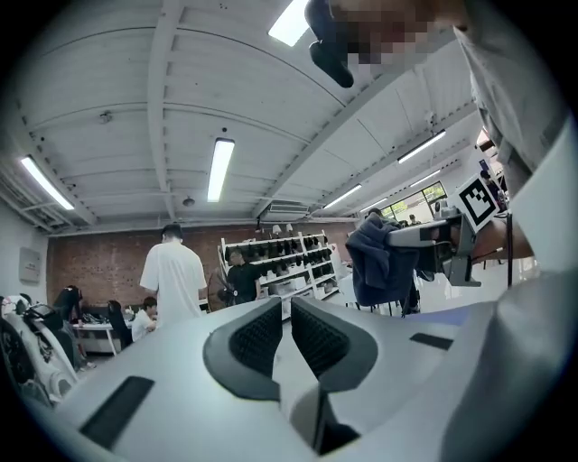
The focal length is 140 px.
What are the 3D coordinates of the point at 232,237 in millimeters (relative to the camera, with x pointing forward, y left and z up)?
(3268, 1340, -175)

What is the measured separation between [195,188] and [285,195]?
2038 millimetres

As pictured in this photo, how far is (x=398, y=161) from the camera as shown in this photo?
2.171m

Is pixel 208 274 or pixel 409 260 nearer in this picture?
pixel 409 260

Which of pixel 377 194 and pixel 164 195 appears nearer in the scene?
pixel 164 195

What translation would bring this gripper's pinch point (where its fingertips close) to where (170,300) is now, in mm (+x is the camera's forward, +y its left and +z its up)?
(530, 730, -380)

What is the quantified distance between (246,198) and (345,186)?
2.619 meters

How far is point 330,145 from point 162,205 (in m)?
3.424

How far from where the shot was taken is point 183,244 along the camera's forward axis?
8.407 ft

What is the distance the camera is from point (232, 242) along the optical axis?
10.602 ft

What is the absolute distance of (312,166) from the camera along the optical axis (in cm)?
248.6

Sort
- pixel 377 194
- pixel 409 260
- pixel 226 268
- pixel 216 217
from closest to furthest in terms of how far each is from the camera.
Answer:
1. pixel 409 260
2. pixel 226 268
3. pixel 216 217
4. pixel 377 194

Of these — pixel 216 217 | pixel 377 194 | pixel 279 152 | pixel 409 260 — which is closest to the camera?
pixel 409 260

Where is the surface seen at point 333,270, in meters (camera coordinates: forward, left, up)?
(3.955, -1.456, -1.214)

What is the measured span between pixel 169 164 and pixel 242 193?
5.005 ft

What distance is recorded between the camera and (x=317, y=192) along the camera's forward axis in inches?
142.09

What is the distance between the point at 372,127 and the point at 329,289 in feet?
12.827

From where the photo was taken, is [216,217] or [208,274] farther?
[216,217]

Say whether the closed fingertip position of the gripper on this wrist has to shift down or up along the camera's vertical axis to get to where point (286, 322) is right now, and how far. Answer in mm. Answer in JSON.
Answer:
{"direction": "down", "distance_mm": 1949}

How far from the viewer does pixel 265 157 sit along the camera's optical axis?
2018 millimetres

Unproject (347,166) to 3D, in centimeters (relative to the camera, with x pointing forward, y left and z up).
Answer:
(269.7, -135.0, 142.6)

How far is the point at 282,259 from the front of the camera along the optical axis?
311.1 centimetres

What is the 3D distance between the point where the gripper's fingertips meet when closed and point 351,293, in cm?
220.7

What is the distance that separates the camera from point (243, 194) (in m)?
2.843

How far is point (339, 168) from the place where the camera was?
8.941 ft

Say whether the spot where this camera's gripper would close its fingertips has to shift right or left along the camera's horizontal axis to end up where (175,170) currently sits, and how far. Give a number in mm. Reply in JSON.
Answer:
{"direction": "left", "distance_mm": 1693}

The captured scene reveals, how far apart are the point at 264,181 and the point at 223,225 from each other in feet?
4.996
